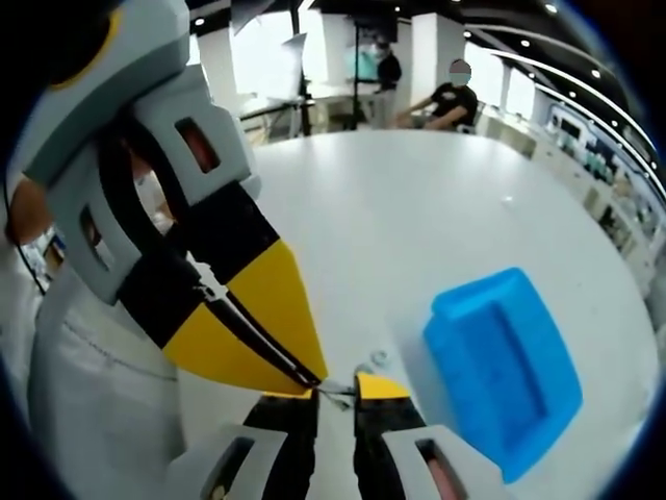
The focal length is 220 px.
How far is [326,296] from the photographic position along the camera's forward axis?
229mm

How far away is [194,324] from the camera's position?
0.049m

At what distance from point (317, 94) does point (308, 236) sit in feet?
6.779

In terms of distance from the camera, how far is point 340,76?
2.584m

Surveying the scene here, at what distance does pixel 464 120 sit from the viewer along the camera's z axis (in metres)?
1.152

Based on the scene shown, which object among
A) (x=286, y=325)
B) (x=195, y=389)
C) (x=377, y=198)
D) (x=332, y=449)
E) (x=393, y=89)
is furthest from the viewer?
(x=393, y=89)

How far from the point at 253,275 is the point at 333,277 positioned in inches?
7.50

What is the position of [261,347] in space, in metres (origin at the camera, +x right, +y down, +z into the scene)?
(-0.022, 0.024, 0.060)

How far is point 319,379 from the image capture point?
67mm

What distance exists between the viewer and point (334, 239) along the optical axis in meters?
0.285

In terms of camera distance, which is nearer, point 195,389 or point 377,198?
point 195,389

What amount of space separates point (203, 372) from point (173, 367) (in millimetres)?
200

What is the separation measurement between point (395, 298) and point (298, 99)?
59.9 cm

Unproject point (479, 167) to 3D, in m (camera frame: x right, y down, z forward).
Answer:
(0.383, -0.262, 0.454)

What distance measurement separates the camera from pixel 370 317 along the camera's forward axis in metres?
0.211

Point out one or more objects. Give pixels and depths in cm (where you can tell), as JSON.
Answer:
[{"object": "blue container", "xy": [505, 365], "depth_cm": 15.9}, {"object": "tweezers", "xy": [335, 394]}, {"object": "blurred washer", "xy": [380, 357], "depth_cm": 18.4}]

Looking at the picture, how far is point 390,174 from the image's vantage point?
400mm

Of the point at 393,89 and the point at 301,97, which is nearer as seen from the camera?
the point at 301,97
